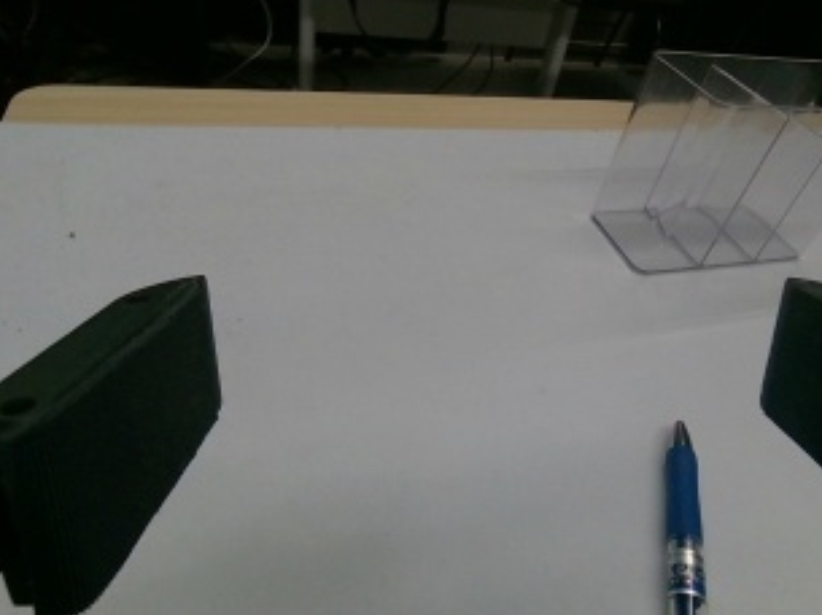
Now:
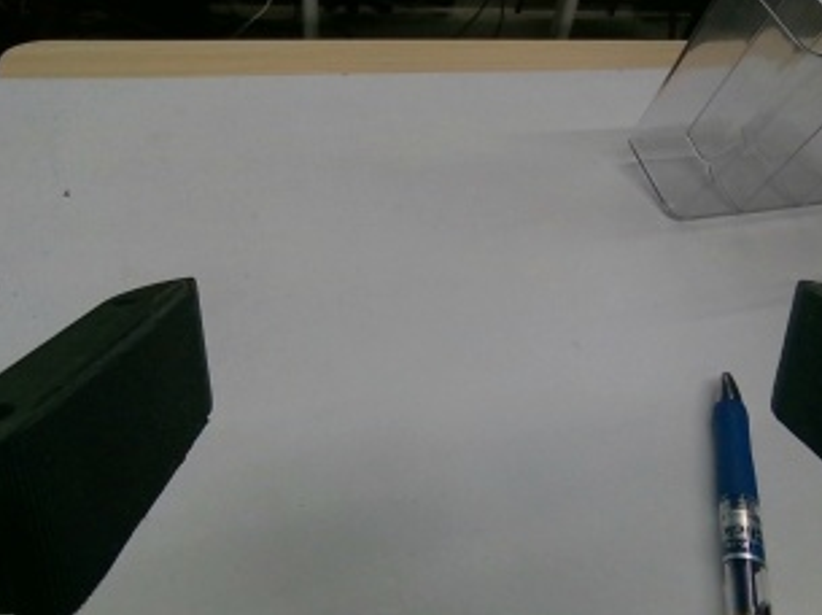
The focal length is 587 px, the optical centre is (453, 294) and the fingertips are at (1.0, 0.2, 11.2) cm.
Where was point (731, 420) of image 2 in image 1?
[681, 466]
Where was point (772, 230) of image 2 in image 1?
[730, 284]
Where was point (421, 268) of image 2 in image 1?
[401, 315]
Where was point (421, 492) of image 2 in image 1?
[393, 526]
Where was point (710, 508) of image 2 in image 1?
[658, 547]
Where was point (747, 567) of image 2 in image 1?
[690, 602]
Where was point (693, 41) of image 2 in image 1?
[638, 106]
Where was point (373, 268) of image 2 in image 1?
[356, 313]
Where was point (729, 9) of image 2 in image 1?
[664, 80]
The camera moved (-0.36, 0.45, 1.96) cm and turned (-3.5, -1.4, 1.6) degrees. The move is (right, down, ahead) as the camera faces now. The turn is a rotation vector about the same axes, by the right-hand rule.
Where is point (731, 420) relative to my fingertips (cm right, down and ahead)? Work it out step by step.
Same point in image 1: (681, 466)
Lens distortion: small
With the camera's turn undone = (681, 466) rotated by (3.5, 1.4, -1.6) degrees = (698, 423)
Disparity in x = 698 − 731 = -33 px
Pixels from centre = 698 − 453 = 245 px
Depth = (focal length × move right − pixels from centre × move ahead) ÷ disparity = (587 × (-0.36) − 245 × 1.96) ÷ (-33) = (-211.32 − 480.2) ÷ (-33) = -691.52 ÷ (-33) = 21.0 cm
Right of the camera = (x − centre x) × depth ÷ focal length = (731 − 453) × 21.0 ÷ 587 = 9.9 cm
Down from the camera = (y − centre y) × depth ÷ focal length = (420 − 294) × 21.0 ÷ 587 = 4.5 cm
Offset = (right, down, depth) − fingertips = (9.9, 4.5, 21.0) − (1.0, 0.2, 11.2) = (8.9, 4.3, 9.8) cm
If I closed now, would that point be between the fingertips? no
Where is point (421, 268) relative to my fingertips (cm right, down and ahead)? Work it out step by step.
Same point in image 1: (401, 315)
Lens distortion: small
With the camera's turn undone = (401, 315) rotated by (3.5, 1.4, -1.6) degrees = (416, 280)
Disparity in y = 280 − 268 = 12 px
Pixels from centre = 280 − 294 = -14 px
Depth = (focal length × move down − pixels from centre × move ahead) ÷ disparity = (587 × 0.45 − (-14) × 1.96) ÷ 12 = (264.15 − (-27.44)) ÷ 12 = 291.59 ÷ 12 = 24.3 cm
Right of the camera = (x − centre x) × depth ÷ focal length = (421 − 453) × 24.3 ÷ 587 = -1.3 cm
Down from the camera = (y − centre y) × depth ÷ focal length = (268 − 294) × 24.3 ÷ 587 = -1.1 cm
Offset = (right, down, depth) − fingertips = (-1.3, -1.1, 24.3) − (1.0, 0.2, 11.2) = (-2.3, -1.3, 13.1) cm
If I closed now, would that point be between the fingertips? no
